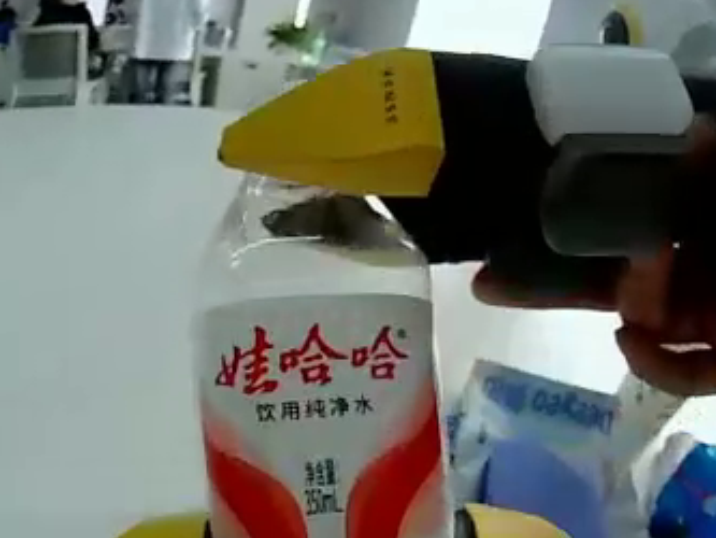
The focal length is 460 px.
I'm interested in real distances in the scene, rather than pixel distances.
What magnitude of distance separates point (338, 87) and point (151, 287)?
0.241 meters

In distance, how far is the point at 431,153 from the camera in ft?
0.274

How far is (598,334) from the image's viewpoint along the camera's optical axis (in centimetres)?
39.0

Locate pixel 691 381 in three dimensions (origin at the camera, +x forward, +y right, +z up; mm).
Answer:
(100, 94, -28)

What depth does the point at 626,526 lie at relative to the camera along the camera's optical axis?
0.595 feet

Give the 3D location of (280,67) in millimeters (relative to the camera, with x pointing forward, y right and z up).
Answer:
(2965, -516, 1425)

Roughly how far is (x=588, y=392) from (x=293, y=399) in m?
0.233

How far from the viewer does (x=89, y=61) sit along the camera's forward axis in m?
1.943

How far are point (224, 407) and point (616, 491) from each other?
0.228 m

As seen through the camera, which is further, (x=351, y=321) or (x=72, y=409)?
(x=72, y=409)

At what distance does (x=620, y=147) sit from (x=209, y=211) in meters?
0.385

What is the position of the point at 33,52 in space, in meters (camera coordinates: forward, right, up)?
(1.750, -1.653, 1.202)

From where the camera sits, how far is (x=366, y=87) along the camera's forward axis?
0.086m

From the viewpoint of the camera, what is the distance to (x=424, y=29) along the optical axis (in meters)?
4.006

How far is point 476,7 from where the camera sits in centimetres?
338.5

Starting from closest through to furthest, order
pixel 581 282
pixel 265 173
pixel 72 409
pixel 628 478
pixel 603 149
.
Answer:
pixel 603 149 → pixel 265 173 → pixel 581 282 → pixel 72 409 → pixel 628 478

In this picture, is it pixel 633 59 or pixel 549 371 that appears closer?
pixel 633 59

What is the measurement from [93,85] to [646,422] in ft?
8.990

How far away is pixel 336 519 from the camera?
0.250 ft

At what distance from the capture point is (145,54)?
216.1cm

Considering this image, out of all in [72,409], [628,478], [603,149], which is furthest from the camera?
[628,478]

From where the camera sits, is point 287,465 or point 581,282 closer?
point 287,465

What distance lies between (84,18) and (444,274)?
254.0cm
